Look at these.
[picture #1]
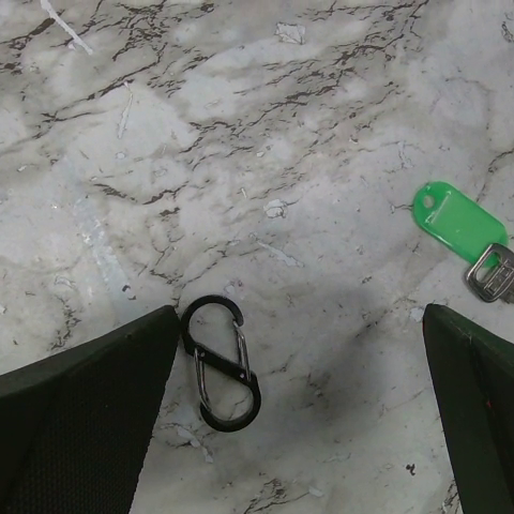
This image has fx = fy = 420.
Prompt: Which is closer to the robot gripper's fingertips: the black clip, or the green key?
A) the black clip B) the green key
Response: A)

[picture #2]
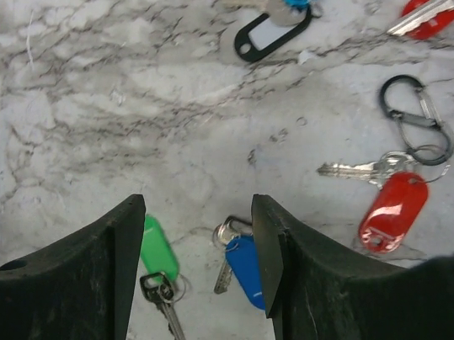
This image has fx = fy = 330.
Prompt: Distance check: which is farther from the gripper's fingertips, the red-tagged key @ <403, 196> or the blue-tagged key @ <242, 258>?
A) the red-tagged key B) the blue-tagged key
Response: A)

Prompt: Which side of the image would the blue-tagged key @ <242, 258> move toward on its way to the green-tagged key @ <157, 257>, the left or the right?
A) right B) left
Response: B)

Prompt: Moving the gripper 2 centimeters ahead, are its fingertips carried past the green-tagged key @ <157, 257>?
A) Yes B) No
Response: A)

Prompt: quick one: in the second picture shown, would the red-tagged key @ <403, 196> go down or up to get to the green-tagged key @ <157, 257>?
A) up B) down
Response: B)

